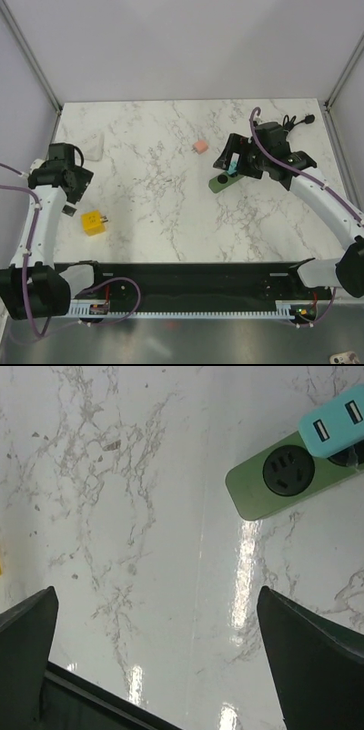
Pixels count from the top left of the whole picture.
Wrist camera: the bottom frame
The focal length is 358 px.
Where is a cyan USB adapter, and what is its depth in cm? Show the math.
Position in the image: (340, 423)
Endpoints: (329, 400), (352, 445)
Size in pixels = √((352 - 329)² + (445 - 400)²) = 51 px
Actual size ≈ 2.8 cm
Depth = focal length · actual size / size in pixels = 358 · 2.8 / 51 = 19.7 cm
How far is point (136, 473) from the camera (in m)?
0.369
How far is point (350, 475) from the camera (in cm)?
24.0
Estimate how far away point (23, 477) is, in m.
0.469
